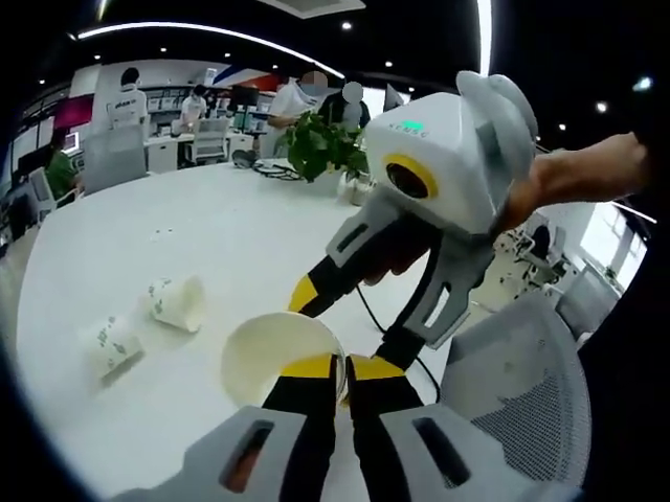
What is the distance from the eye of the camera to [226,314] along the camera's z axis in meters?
0.277

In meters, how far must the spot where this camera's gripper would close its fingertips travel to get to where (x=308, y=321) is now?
0.020

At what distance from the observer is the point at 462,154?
0.065 meters

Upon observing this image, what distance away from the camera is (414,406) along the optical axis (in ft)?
0.193

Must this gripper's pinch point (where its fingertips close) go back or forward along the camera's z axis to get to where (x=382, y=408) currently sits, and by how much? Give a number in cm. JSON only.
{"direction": "back", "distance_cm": 6.6}

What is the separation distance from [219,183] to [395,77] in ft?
17.247

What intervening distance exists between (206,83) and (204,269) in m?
5.633

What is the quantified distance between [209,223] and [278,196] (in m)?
0.303

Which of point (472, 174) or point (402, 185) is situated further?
point (402, 185)

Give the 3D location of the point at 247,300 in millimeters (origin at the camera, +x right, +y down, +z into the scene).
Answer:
(-141, 76, 311)

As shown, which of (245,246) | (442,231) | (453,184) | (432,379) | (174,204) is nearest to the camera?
(453,184)

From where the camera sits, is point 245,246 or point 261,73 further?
point 261,73

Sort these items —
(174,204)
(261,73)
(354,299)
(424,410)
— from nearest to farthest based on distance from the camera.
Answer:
(424,410) → (354,299) → (174,204) → (261,73)

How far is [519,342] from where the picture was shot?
22.8cm

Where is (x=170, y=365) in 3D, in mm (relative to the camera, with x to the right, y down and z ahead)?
(-205, 138, 179)

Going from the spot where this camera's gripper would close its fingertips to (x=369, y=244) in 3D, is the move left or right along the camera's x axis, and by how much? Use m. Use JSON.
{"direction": "right", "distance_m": 0.022}

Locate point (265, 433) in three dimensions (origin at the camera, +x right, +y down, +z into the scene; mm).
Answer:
(-22, 54, 46)

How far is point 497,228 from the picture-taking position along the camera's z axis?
0.111m

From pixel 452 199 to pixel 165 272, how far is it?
419mm

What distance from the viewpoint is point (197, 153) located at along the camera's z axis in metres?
2.215

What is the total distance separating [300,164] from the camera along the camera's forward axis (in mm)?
754

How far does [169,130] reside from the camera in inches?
121.33

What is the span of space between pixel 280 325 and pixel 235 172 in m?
0.989

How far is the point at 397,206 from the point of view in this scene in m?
0.142

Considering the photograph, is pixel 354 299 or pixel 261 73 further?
pixel 261 73

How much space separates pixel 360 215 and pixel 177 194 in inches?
28.43

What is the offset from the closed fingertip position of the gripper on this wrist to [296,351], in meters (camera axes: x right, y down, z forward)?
(-0.026, 0.016, 0.008)
